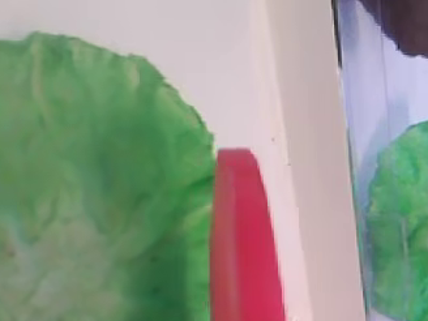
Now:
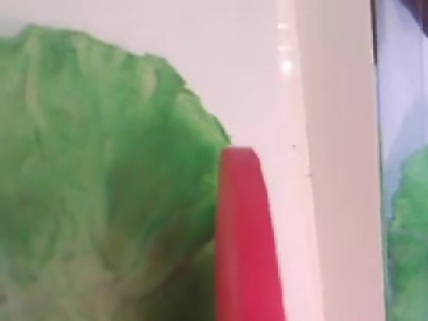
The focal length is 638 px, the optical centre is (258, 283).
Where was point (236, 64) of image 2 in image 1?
[216, 66]
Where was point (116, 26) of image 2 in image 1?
[107, 35]
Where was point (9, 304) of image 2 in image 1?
[18, 258]
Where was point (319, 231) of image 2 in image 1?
[301, 215]
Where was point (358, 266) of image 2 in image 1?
[337, 246]
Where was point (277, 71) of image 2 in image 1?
[254, 72]
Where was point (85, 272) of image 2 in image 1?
[81, 234]
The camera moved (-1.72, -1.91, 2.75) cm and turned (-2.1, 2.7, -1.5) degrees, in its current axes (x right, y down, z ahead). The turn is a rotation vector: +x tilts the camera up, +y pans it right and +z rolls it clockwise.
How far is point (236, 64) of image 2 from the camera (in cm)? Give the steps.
Same point in image 1: (216, 66)
Lens distortion: small
With the camera's turn undone = (216, 66) rotated by (2.1, -2.7, 1.5) degrees = (191, 37)
Shift in x = 191 - 236 = -45 px
Pixels from centre = 191 - 258 = -67 px
Depth = (focal length · move right - pixels from centre · move ahead) / shift = (638 · (-1.72) - (-67) · 2.75) / (-45) = (-1097.36 - (-184.25)) / (-45) = -913.11 / (-45) = 20.3 cm
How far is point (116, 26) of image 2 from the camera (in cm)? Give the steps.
Same point in image 1: (107, 35)
Lens distortion: small
With the camera's turn undone = (107, 35) rotated by (2.1, -2.7, 1.5) degrees = (79, 0)
Shift in x = 79 - 116 = -37 px
Pixels from centre = 79 - 258 = -179 px
Depth = (focal length · move right - pixels from centre · move ahead) / shift = (638 · (-1.72) - (-179) · 2.75) / (-37) = (-1097.36 - (-492.25)) / (-37) = -605.11 / (-37) = 16.4 cm
